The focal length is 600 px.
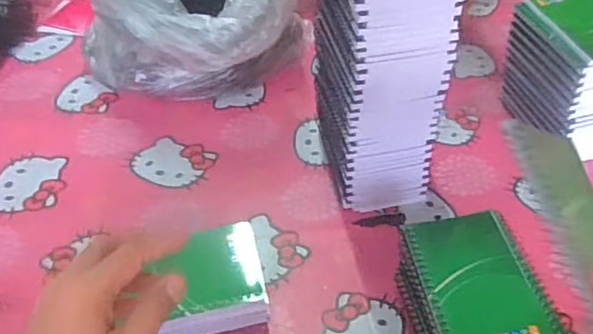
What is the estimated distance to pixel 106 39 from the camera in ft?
2.35

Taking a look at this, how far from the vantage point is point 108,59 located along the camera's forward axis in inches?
28.52

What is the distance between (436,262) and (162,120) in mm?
402

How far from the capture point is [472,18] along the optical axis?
89.4 cm

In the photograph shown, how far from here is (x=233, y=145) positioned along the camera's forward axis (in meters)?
0.71

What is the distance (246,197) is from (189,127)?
137 mm

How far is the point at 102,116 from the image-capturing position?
0.75 m

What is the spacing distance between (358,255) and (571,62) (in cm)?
29.3

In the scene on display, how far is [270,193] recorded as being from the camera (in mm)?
653

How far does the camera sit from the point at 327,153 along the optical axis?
2.234 feet

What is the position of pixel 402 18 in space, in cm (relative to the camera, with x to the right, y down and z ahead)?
(8.4, -11.8, 46.0)

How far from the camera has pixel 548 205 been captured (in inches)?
12.15

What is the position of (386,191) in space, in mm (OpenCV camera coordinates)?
(95, 25, 613)

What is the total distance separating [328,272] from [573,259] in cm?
30.0

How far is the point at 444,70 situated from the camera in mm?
511

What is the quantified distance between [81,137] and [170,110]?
0.10m

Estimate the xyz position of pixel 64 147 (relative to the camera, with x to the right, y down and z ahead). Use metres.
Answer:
(-0.260, -0.024, 0.710)

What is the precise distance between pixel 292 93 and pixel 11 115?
0.34 metres
